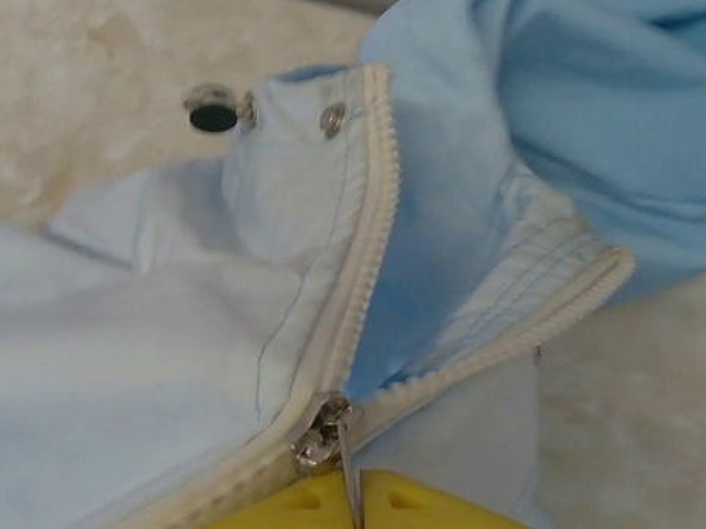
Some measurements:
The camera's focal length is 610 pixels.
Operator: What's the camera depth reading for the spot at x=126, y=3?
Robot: Approx. 376 mm.
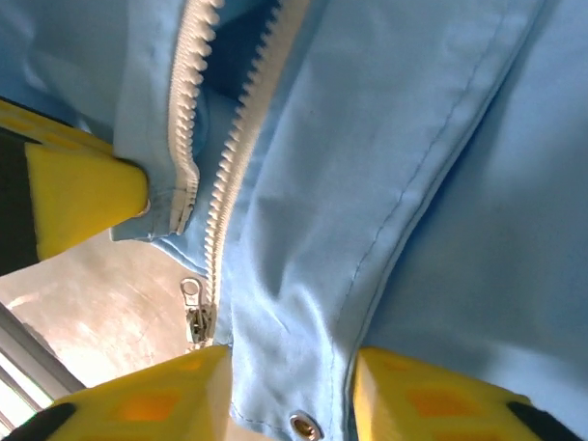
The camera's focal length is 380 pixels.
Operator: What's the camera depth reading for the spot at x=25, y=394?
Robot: Approx. 217 mm.
